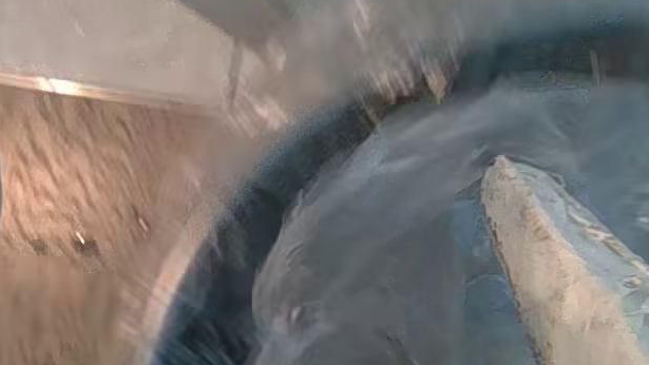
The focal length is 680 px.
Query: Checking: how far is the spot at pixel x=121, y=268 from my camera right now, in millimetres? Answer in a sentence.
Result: The spot at pixel x=121, y=268 lies at roughly 480 millimetres from the camera.
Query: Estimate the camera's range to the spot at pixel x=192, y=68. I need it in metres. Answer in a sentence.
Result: The depth of the spot at pixel x=192, y=68 is 0.478 metres.
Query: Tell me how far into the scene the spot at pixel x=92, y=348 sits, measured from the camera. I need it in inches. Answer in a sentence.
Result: From the lens, the spot at pixel x=92, y=348 is about 18.9 inches away.
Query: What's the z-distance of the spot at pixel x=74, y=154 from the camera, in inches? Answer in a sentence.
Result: Looking through the camera, the spot at pixel x=74, y=154 is about 19.4 inches away.
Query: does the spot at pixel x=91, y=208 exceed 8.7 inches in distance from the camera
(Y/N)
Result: Y
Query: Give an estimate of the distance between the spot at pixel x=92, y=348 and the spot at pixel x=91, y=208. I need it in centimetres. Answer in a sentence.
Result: A string stretched from the spot at pixel x=92, y=348 to the spot at pixel x=91, y=208 would measure 10.5 centimetres.
